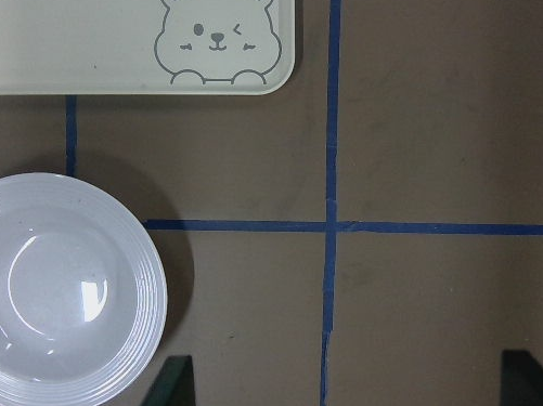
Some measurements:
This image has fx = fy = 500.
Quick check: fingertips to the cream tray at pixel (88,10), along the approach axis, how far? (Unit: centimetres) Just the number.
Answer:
32
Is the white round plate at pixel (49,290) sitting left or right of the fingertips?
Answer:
left
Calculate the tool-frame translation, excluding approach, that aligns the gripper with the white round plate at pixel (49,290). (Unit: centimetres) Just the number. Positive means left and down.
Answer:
+26, +7
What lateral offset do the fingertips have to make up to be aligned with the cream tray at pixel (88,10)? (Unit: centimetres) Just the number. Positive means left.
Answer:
+21
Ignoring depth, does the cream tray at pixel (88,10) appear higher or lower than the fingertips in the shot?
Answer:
higher
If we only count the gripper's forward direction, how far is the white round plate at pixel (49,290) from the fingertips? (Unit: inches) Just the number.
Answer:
12
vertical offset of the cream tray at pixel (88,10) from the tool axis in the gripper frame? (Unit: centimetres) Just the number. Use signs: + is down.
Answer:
-19
